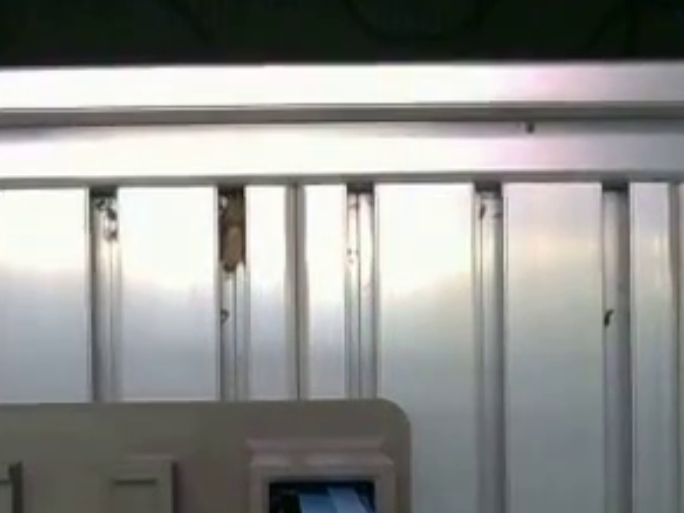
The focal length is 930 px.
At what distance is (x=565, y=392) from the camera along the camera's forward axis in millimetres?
290

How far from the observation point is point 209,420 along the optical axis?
27.5 cm

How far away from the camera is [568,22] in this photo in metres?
1.163

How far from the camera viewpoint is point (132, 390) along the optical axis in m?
0.282

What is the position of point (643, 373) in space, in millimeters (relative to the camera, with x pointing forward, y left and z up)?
(292, -94, -37)

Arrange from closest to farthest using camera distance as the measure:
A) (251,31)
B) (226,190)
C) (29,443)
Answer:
1. (29,443)
2. (226,190)
3. (251,31)

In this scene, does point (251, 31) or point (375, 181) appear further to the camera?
point (251, 31)

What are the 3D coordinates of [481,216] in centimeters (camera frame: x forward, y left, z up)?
(29.7, -4.3, 1.2)

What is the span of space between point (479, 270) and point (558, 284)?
0.025 metres

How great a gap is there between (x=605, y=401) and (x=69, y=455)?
0.166 m

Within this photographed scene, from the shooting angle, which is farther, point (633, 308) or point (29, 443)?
point (633, 308)

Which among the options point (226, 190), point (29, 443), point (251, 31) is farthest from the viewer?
point (251, 31)

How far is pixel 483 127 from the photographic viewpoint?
0.297 metres

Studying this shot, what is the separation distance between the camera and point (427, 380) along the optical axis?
0.288m

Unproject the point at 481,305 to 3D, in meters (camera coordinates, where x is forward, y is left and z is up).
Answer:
(0.293, -0.043, -0.016)

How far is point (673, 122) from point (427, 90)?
7.8 centimetres

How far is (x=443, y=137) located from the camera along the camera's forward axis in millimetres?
296

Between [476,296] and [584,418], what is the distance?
0.051 metres

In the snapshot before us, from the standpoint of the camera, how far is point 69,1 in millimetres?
1139

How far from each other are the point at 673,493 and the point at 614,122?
117 mm

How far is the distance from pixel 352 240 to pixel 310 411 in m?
0.055

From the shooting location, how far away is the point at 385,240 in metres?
0.292
